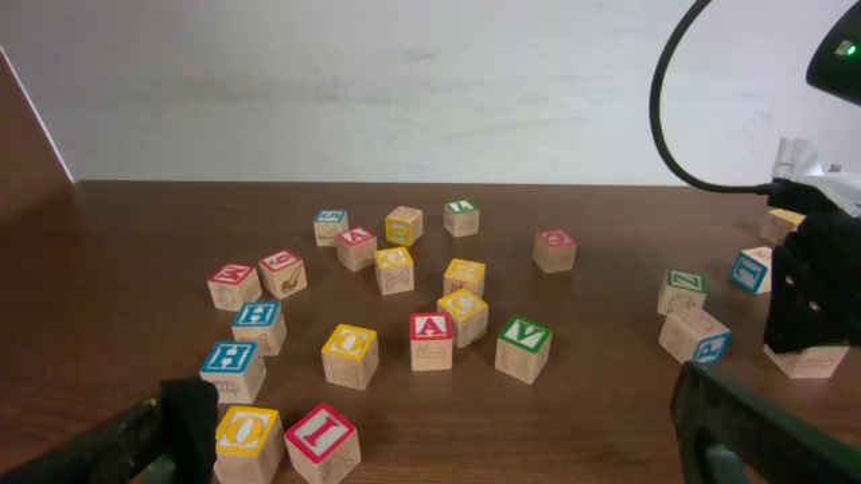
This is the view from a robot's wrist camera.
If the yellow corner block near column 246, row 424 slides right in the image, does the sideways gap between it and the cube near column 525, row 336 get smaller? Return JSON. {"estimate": "yes"}
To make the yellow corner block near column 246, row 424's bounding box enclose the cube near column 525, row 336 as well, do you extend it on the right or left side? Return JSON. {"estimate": "right"}
